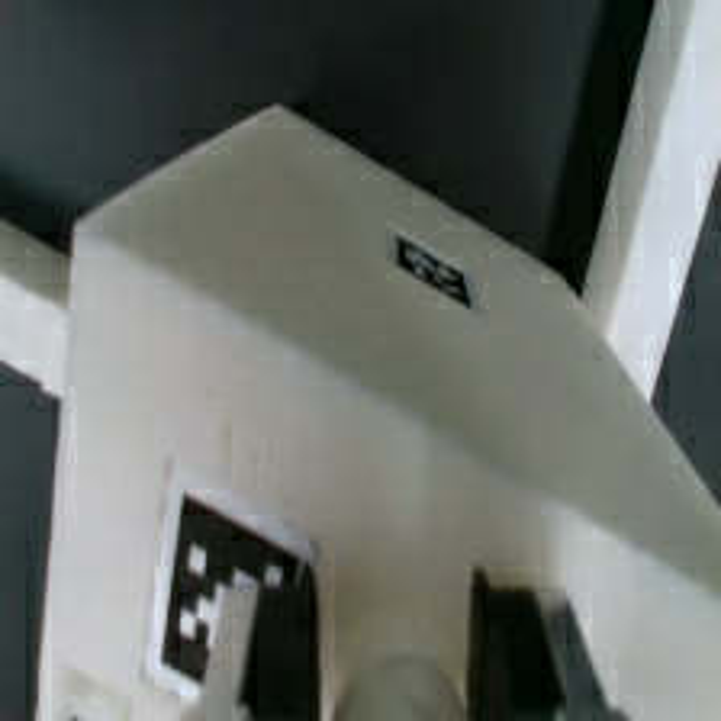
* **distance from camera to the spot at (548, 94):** 201 mm.
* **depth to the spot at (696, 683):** 98 mm.
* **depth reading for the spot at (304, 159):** 131 mm.
